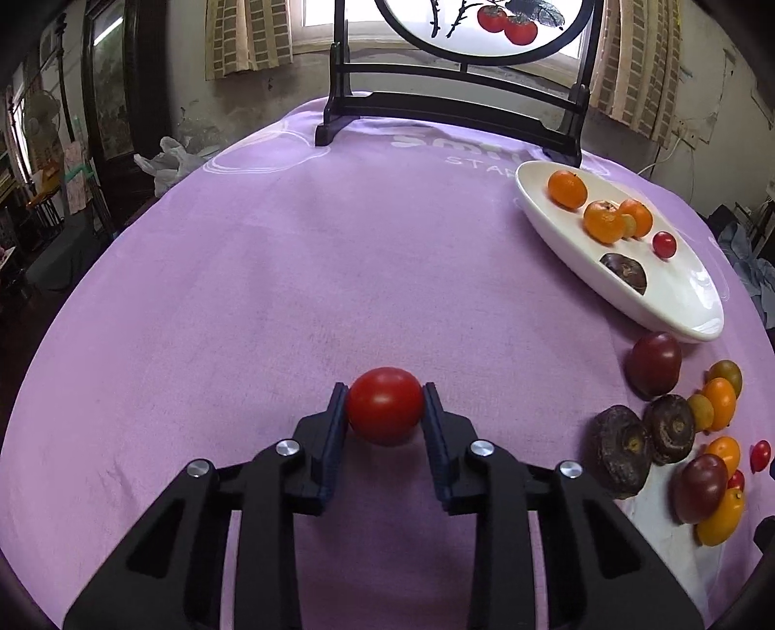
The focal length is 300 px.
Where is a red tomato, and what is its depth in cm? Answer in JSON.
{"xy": [384, 405], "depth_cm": 10.3}
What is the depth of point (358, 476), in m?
0.106
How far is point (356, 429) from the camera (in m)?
0.107
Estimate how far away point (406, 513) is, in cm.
9.7
